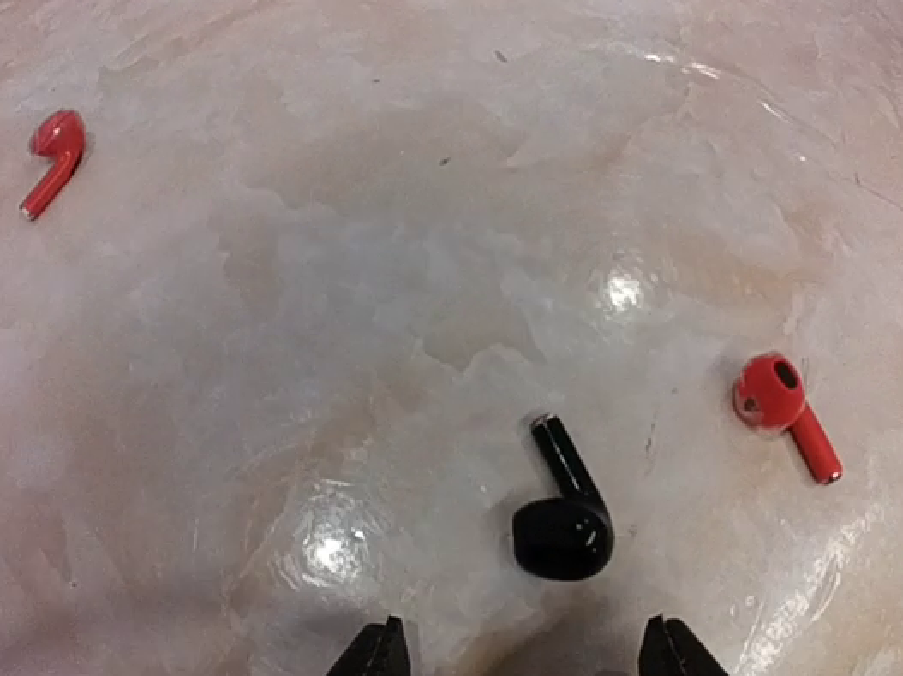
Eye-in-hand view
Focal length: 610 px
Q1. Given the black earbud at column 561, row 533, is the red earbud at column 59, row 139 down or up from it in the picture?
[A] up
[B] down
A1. A

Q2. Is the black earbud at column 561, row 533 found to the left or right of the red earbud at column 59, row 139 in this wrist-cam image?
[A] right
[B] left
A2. A

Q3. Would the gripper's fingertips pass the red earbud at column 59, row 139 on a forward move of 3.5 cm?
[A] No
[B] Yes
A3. A

